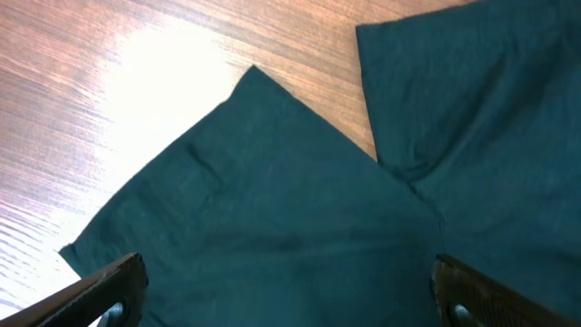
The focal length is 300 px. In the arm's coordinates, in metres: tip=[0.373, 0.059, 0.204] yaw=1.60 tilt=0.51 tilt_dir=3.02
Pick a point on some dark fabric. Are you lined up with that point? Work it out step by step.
Dark fabric: pixel (300, 200)
Where the gripper would land: (272, 207)
Error right in the image ~ 0.028 m
Error up in the image ~ 0.007 m
Image right, in the arm's axes = (cos(yaw), sin(yaw)) = (cos(1.60), sin(1.60)) = (-0.029, 1.000)
Image up, in the arm's axes = (-sin(yaw), cos(yaw)) = (-1.000, -0.029)
Move = error right * image right + error up * image up = 0.028 * (-0.029, 1.000) + 0.007 * (-1.000, -0.029) = (-0.008, 0.028) m
Target = tip + move = (0.373, 0.059) + (-0.008, 0.028) = (0.365, 0.087) m
Length of the move = sqrt((-0.008)**2 + 0.028**2) = 0.029 m
Lined up (within 0.02 m)? 0.029 >= 0.02, so no
